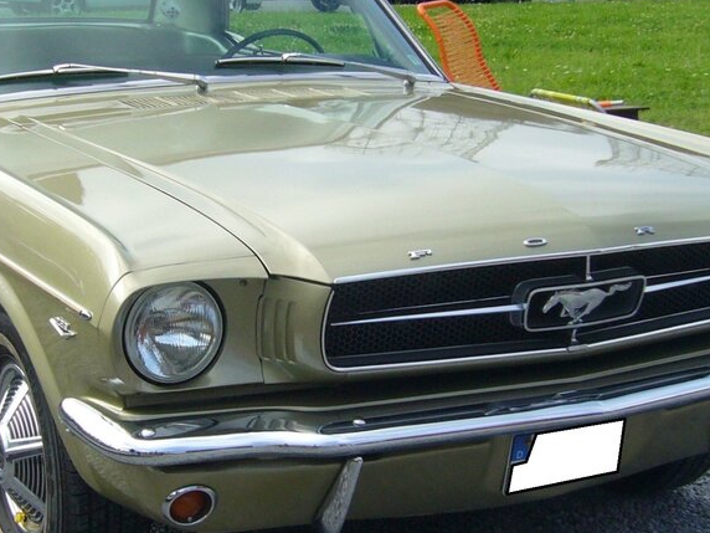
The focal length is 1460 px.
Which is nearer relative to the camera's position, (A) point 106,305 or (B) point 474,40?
(A) point 106,305

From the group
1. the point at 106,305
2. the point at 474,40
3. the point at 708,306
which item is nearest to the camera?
the point at 106,305

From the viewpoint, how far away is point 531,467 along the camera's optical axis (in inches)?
125

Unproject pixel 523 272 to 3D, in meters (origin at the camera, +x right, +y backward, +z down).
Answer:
(0.36, -3.16, 0.01)

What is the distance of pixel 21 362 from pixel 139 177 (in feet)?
1.66

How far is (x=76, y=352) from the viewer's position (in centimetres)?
299

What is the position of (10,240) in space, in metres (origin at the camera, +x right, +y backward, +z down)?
(-0.78, -3.31, -0.06)

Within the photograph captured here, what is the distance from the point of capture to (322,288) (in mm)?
2936

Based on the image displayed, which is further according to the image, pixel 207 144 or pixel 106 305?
pixel 207 144

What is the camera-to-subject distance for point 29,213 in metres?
3.25

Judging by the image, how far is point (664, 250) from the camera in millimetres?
3354

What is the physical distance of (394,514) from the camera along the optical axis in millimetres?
3140

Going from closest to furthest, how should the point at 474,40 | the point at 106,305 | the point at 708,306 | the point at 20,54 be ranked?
the point at 106,305 < the point at 708,306 < the point at 20,54 < the point at 474,40

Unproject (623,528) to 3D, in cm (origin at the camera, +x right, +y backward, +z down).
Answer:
(74, -405, 72)

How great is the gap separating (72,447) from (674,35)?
14258 mm

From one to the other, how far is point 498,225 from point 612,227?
28cm

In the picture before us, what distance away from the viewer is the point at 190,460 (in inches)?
112

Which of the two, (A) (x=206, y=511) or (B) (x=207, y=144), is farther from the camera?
(B) (x=207, y=144)

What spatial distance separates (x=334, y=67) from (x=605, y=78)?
860cm

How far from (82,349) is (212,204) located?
0.44 meters

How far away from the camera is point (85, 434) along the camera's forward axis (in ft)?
9.63

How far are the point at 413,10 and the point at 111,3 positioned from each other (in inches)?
636

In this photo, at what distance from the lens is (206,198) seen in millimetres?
3215
